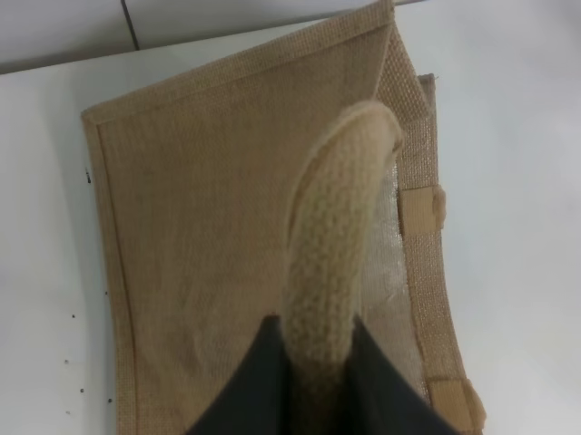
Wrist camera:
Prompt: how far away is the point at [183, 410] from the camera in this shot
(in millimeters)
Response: 410 millimeters

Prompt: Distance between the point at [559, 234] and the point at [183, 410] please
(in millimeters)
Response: 332 millimeters

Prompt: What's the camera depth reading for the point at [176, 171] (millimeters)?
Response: 421 millimeters

